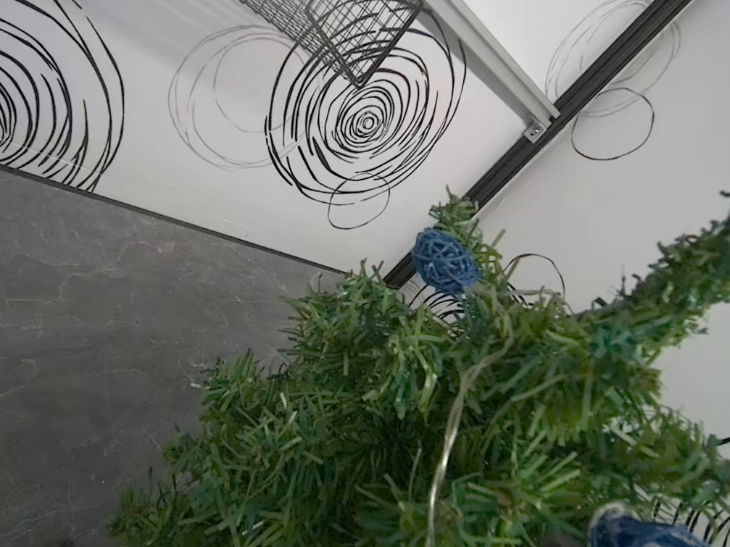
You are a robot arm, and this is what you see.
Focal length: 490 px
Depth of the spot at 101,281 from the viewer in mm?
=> approximately 490 millimetres
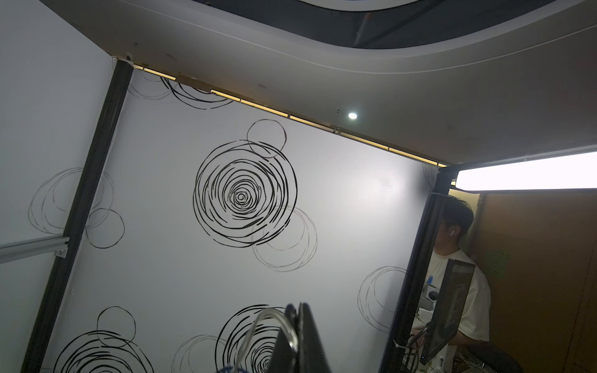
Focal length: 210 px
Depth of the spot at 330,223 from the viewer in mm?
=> approximately 646 millimetres
